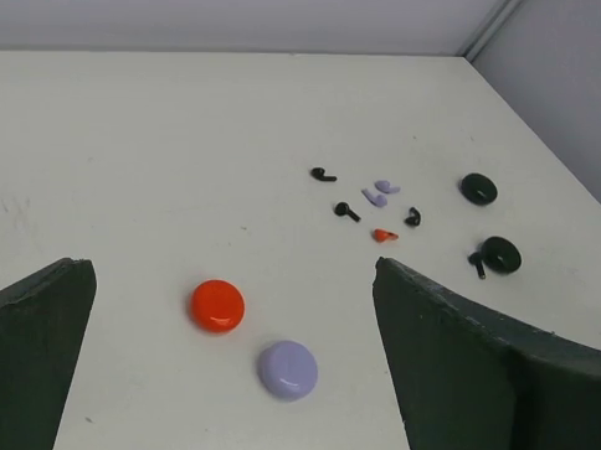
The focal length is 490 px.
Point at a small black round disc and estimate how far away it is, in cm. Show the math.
Location: (478, 187)
Endpoints: (464, 179), (495, 200)
Size in pixels = √((495 − 464)² + (200 − 179)²) = 37 px
Real size ≈ 4.8 cm
Distance = focal length × real size ÷ size in pixels = 490 × 4.8 ÷ 37 = 63.6 cm
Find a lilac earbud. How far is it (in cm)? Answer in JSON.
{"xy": [379, 200], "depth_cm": 59.6}
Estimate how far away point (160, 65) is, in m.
0.629
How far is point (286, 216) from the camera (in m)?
0.538
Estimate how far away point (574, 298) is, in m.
0.603
